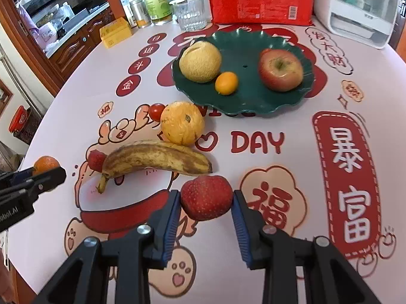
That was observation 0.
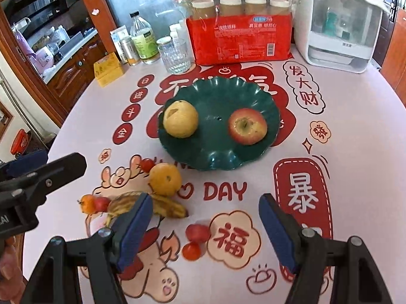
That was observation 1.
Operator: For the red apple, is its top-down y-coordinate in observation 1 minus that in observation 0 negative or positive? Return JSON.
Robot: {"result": "positive"}
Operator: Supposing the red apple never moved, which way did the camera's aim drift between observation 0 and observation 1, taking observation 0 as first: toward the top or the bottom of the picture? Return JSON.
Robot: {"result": "the top"}
